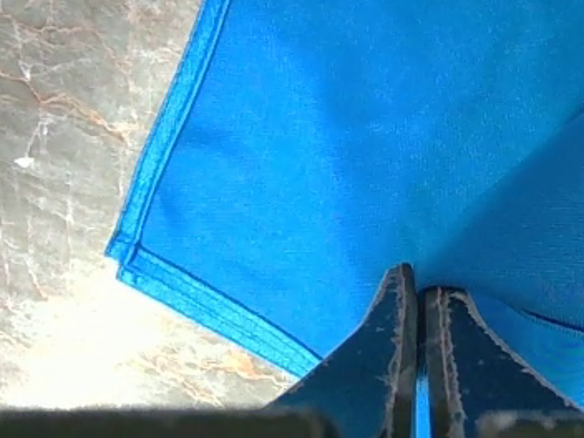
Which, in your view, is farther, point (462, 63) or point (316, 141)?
point (316, 141)

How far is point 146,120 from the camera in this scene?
25.0 cm

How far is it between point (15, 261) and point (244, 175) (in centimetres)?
10.4

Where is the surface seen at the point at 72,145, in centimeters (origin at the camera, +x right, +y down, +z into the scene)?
(-7.3, -2.6, 26.4)

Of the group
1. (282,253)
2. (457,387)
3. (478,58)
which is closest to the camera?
(457,387)

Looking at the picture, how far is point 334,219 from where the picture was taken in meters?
0.240

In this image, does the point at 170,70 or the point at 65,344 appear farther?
the point at 65,344

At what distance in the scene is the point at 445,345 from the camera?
0.317 feet

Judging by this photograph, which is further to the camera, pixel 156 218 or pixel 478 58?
pixel 156 218

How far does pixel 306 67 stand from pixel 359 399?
0.156 metres

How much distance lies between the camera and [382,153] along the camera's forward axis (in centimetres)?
22.5

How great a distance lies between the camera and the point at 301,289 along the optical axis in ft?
0.838

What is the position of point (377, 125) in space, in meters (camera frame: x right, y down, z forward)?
(0.027, -0.029, 0.222)

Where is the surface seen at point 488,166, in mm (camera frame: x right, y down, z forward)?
(61, -16, 214)

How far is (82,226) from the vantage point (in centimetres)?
27.7

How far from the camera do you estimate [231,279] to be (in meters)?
0.265

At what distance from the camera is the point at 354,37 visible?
21.3cm

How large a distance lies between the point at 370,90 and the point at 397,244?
0.052m

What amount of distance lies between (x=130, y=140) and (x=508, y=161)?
12.7cm

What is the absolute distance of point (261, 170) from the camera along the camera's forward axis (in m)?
0.242

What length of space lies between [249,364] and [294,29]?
12.9 centimetres

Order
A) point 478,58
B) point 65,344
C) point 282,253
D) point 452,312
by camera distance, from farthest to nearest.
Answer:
1. point 65,344
2. point 282,253
3. point 478,58
4. point 452,312
